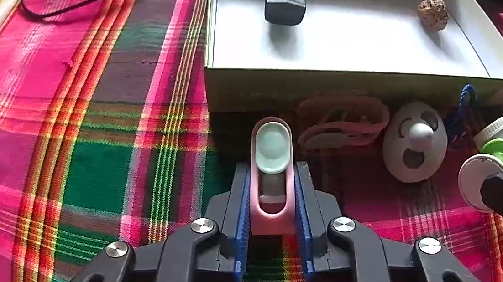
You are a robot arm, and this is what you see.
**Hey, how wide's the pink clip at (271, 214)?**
~1.7 cm

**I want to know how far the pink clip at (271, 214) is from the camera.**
~10.1 cm

